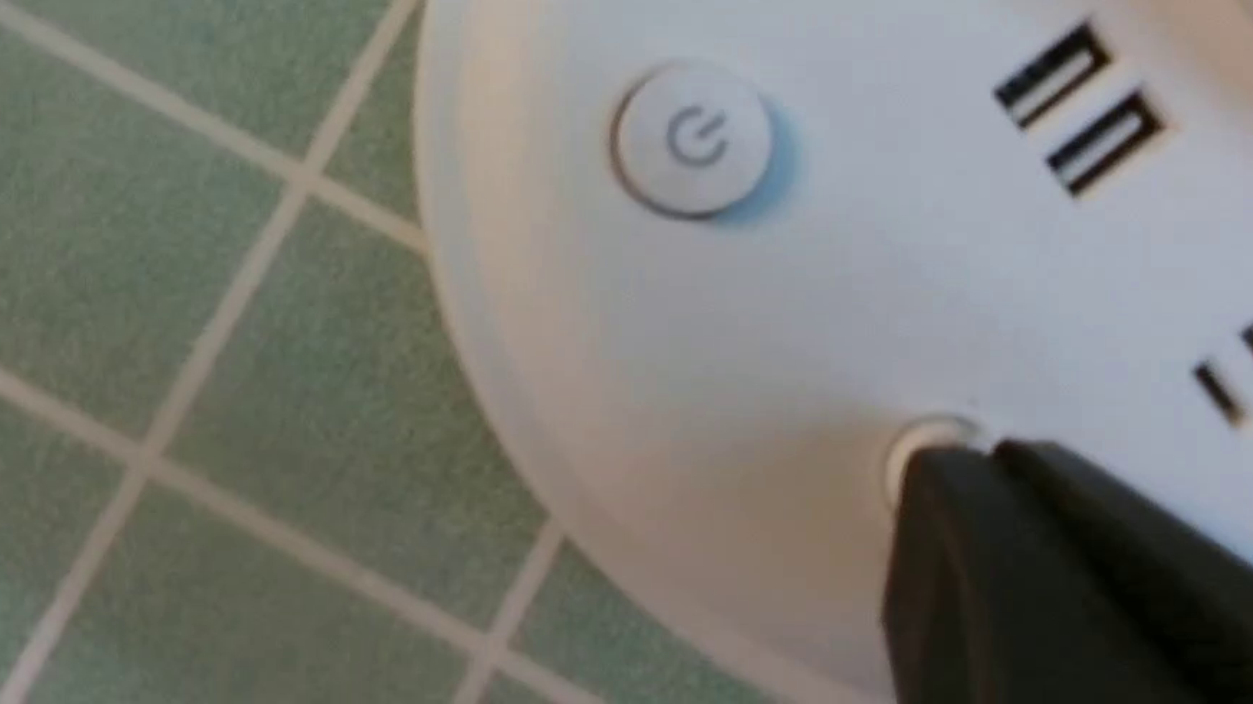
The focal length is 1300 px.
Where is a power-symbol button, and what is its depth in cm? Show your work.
Position in the image: (697, 138)
Opposite edges: (637, 197), (749, 85)
Apparent size = sqrt((749 - 637)**2 + (197 - 85)**2) = 158 px
Actual size ~ 1.4 cm
Distance from the camera = focal length * actual size / apparent size = 1300 * 1.4 / 158 = 11.5 cm
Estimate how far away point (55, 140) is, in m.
0.151
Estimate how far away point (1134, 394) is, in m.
0.121
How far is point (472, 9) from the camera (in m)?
0.124
